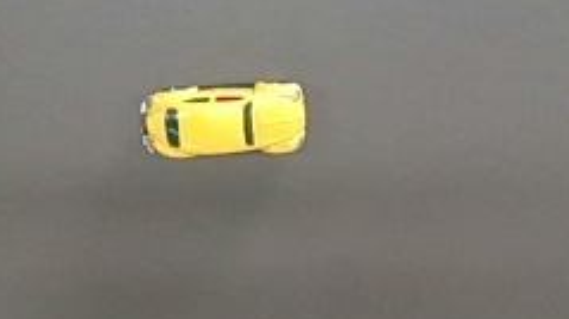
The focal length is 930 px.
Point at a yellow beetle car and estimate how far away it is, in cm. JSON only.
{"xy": [251, 115], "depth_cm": 60.0}
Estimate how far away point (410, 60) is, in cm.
62.2
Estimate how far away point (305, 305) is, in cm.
65.1
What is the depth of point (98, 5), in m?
0.618
